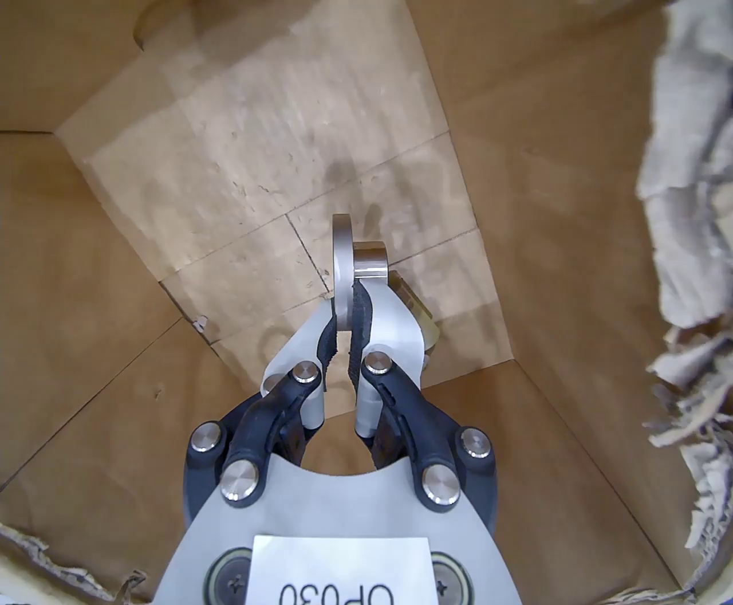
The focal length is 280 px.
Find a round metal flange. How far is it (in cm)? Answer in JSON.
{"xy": [342, 221], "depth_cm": 11.4}
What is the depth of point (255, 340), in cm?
21.5
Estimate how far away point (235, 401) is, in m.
0.221
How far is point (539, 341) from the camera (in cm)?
14.7
